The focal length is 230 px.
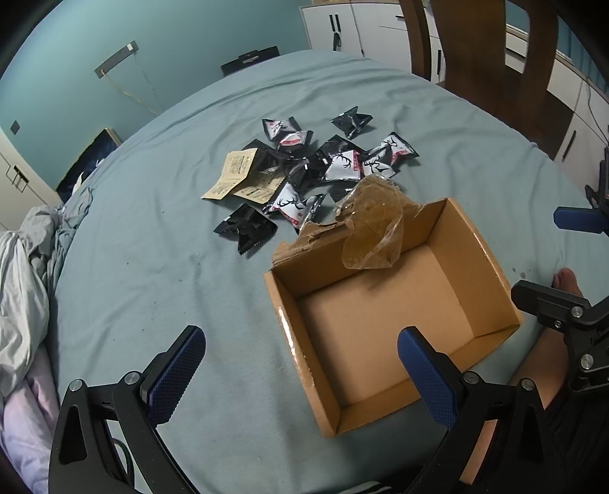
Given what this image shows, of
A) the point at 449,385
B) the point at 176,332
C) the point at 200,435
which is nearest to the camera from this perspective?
the point at 449,385

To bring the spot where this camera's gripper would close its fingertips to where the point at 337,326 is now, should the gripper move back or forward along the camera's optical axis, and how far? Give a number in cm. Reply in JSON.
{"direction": "forward", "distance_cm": 8.8}

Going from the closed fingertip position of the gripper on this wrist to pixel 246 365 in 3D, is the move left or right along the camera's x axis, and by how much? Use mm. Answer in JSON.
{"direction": "left", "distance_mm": 56}

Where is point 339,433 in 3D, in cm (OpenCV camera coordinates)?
(2.4, 11.3, 12.1)

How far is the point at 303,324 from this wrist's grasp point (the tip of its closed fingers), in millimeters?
96

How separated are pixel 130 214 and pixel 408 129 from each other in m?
0.548

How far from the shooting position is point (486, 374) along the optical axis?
0.525ft

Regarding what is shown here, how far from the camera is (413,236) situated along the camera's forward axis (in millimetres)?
214

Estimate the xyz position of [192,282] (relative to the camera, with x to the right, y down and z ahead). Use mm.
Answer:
(-137, 28, 269)

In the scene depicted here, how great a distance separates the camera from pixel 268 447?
0.558 feet

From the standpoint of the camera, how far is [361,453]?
156mm

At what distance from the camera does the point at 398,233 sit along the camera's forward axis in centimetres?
18.0

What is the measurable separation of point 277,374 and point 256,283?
0.326 ft

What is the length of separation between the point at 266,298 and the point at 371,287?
4.27 inches

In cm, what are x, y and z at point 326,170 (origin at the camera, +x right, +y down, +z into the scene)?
(3.1, -11.5, 28.5)

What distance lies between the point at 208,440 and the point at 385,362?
0.655ft

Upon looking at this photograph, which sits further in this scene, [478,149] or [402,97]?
[402,97]

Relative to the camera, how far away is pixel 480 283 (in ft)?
0.544

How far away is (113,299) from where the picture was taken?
0.945 feet

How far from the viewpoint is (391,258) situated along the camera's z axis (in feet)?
0.661

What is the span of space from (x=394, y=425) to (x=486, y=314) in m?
0.131

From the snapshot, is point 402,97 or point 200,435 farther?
point 402,97

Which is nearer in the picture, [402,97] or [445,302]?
[445,302]

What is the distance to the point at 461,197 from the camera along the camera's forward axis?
0.247 meters

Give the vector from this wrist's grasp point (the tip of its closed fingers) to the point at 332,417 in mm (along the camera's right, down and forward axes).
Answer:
(21, 78, 9)

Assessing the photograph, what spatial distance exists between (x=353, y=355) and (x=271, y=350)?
7.9 centimetres

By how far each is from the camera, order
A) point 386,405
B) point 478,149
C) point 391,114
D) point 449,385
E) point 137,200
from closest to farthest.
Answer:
1. point 449,385
2. point 386,405
3. point 478,149
4. point 391,114
5. point 137,200
